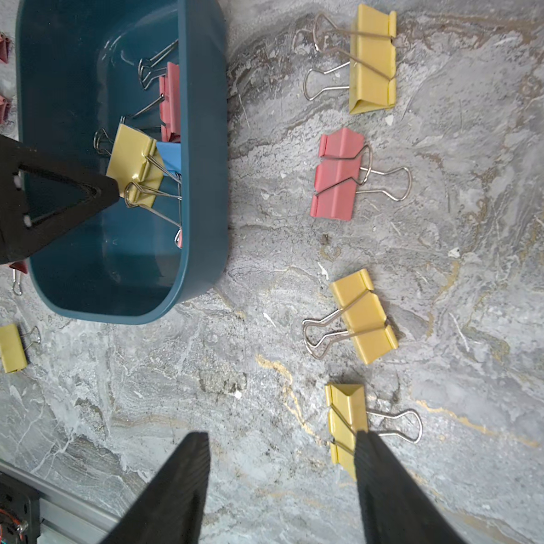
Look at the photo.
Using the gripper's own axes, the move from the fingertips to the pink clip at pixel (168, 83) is 9.1 cm left, 10.3 cm up and 21.0 cm forward.
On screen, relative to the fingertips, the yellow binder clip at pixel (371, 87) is higher.
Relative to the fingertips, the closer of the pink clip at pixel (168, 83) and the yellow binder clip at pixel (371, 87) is the yellow binder clip.
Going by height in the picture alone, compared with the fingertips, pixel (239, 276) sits higher.
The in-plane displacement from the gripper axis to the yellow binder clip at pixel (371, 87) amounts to 5.0 cm right and 9.8 cm up.
